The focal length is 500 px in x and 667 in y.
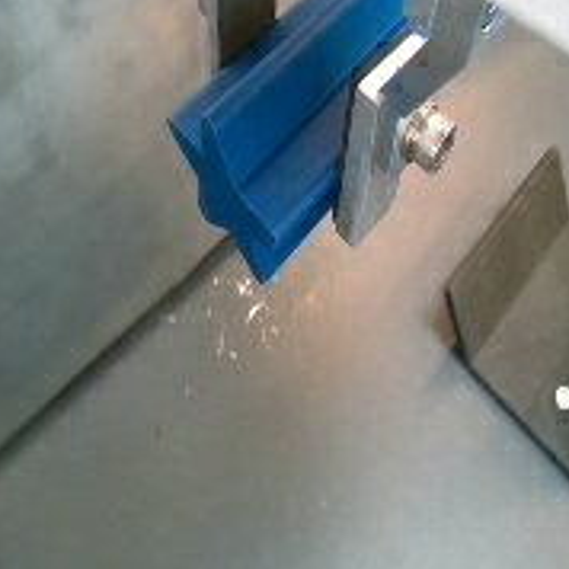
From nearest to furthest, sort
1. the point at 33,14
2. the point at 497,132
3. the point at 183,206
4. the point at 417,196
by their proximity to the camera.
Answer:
1. the point at 33,14
2. the point at 183,206
3. the point at 417,196
4. the point at 497,132

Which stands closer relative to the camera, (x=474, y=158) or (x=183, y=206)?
(x=183, y=206)

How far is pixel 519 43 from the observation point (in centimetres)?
42.4

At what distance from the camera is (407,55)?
0.108 meters

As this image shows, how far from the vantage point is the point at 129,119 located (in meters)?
0.287

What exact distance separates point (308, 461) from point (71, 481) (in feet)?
0.418

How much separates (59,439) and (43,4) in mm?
179

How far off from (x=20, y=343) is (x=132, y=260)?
69 millimetres

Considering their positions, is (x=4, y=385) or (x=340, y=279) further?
(x=340, y=279)

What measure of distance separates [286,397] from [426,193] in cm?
15.2

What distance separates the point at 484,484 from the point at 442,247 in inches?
4.56

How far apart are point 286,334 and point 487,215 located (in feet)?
0.512

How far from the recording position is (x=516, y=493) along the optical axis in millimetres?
273

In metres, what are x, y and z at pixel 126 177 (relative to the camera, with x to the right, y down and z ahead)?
(-0.093, -0.047, 0.288)

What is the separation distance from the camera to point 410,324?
312mm

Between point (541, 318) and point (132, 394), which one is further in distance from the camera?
point (541, 318)

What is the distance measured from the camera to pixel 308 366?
299 mm

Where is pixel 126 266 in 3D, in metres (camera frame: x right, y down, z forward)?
(-0.093, -0.008, 0.292)

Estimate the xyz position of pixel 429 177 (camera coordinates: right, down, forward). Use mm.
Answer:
(104, -58, 360)

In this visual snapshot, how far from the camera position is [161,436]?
27.9 centimetres

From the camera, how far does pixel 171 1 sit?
0.296m

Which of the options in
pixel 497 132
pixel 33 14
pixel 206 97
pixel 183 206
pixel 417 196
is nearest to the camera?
pixel 206 97

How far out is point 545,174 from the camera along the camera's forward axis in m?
0.318
